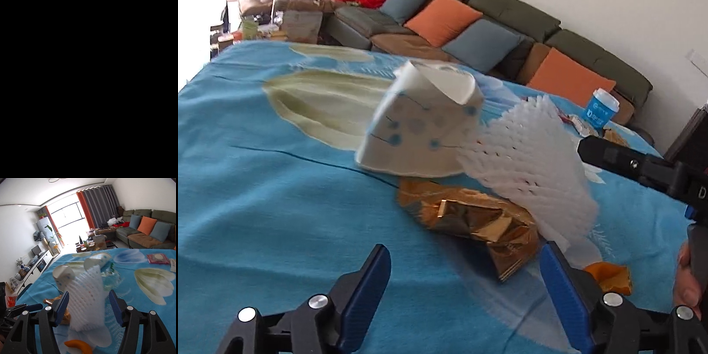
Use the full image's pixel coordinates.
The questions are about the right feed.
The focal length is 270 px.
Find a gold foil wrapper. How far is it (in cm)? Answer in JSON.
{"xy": [485, 223], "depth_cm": 15.7}
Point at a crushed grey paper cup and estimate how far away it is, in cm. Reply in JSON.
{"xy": [419, 126], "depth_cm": 17.1}
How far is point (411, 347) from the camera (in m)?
0.105
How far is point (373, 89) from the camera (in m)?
0.257
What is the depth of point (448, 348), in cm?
11.1
